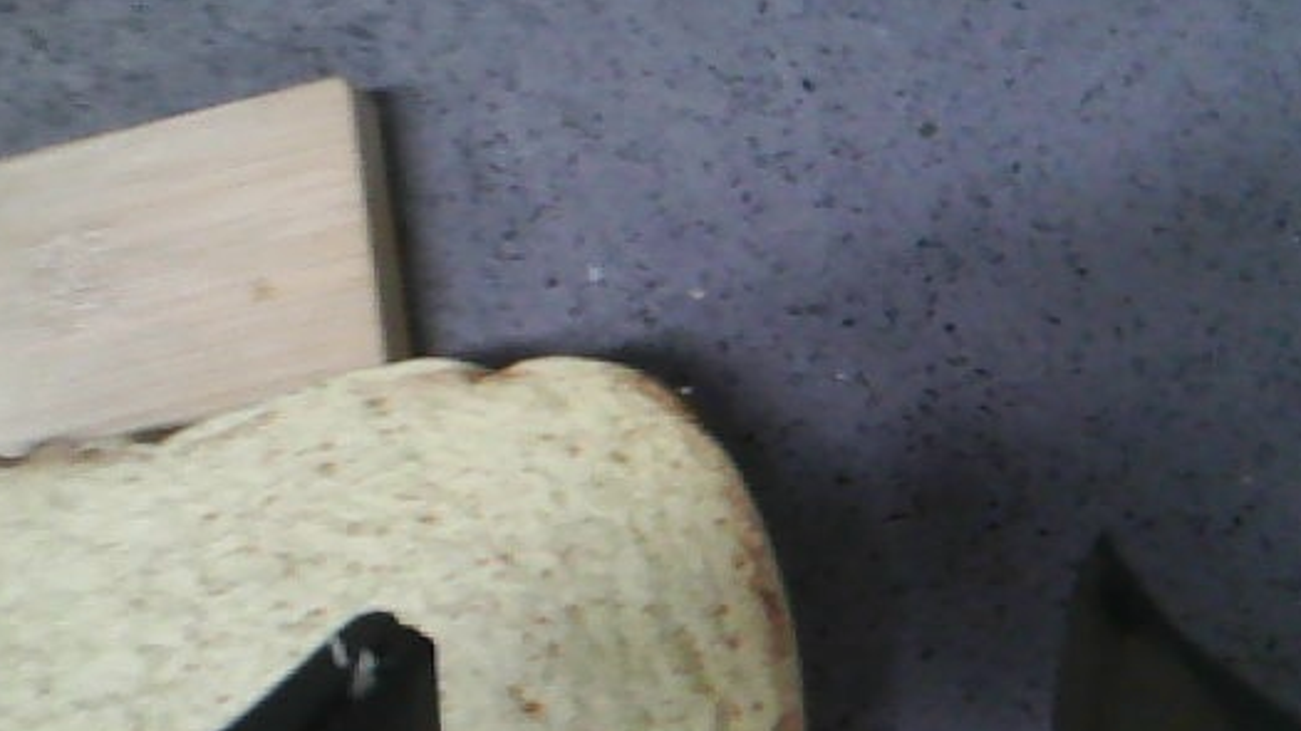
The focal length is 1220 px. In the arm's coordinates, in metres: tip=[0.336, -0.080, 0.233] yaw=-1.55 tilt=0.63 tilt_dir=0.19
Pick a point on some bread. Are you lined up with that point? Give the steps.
Bread: pixel (551, 586)
Spot straight below the gripper: (827, 690)
Gap right in the picture ≈ -0.044 m
Gap up in the picture ≈ 0.019 m
Picture right, in the arm's axes = (cos(yaw), sin(yaw)) = (cos(-1.55), sin(-1.55)) = (0.021, -1.000)
Picture up, in the arm's axes = (-sin(yaw), cos(yaw)) = (1.000, 0.021)
Move = gap right * picture right + gap up * picture up = -0.044 * (0.021, -1.000) + 0.019 * (1.000, 0.021) = (0.018, 0.044) m
Goal = tip + move = (0.336, -0.080) + (0.018, 0.044) = (0.354, -0.036) m
Length of the move = sqrt(0.018^2 + 0.044^2) = 0.048 m
Lined up (within 0.02 m)? 0.048 >= 0.02, so no
